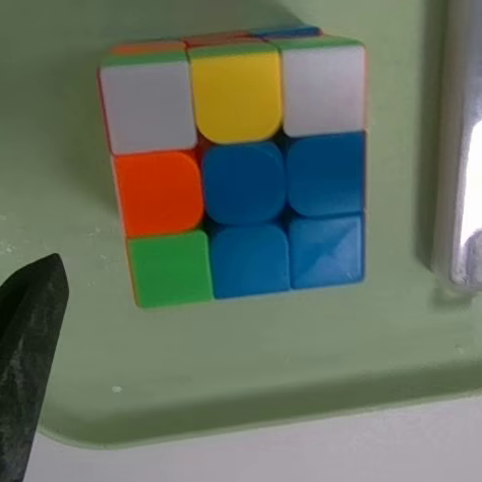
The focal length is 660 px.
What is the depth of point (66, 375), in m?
0.220
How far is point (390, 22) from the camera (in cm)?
18.6
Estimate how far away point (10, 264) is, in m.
0.200
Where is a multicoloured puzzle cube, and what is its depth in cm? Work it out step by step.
Position in the image: (238, 104)
Edge pixels: (114, 178), (365, 148)
Size in pixels = √((365 - 114)² + (178 - 148)²) = 253 px
Real size ≈ 5.4 cm
Distance = focal length × real size / size in pixels = 660 × 5.4 / 253 = 14.1 cm
